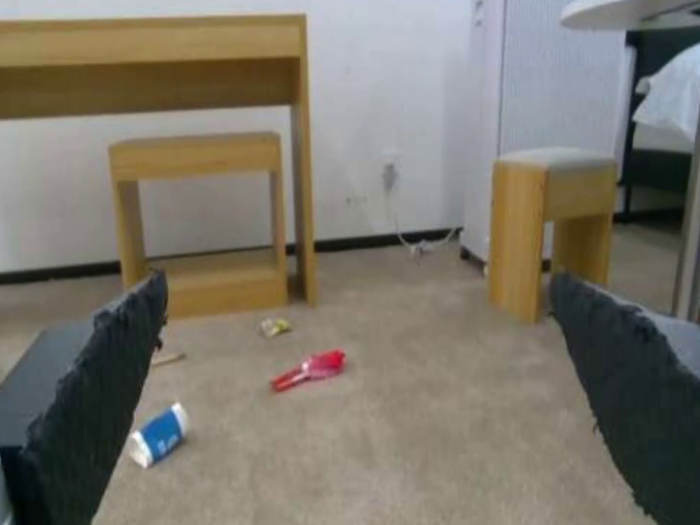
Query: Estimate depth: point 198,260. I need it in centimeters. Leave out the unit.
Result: 196
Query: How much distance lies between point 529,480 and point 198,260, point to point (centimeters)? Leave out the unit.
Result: 147
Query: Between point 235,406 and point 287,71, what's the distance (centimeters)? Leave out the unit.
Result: 117
